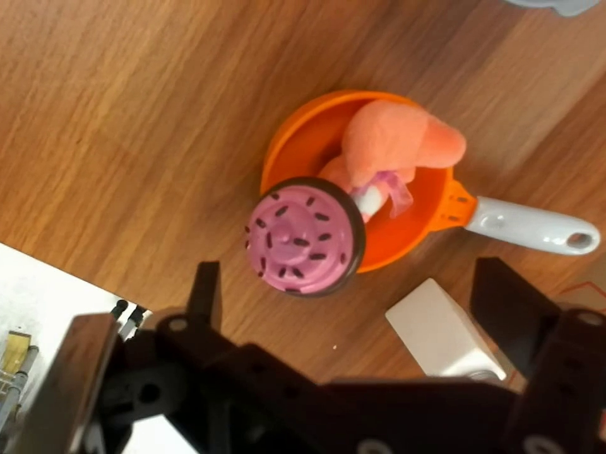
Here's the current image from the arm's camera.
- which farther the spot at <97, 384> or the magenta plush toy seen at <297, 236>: The magenta plush toy seen at <297, 236>.
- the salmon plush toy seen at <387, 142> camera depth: 18.5 cm.
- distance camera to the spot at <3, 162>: 20.7 cm.
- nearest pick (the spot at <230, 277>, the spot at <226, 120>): The spot at <226, 120>.
